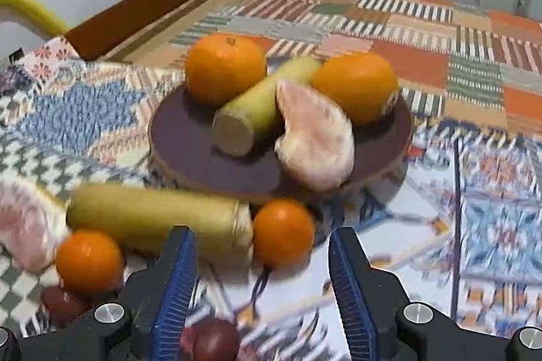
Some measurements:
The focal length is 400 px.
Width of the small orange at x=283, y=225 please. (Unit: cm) 3.2 centimeters
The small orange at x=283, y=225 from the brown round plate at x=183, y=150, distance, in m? 0.109 meters
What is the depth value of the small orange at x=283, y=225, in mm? 196 millimeters
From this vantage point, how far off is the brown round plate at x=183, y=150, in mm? 275 millimeters
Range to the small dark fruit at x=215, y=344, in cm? 15.8 centimeters
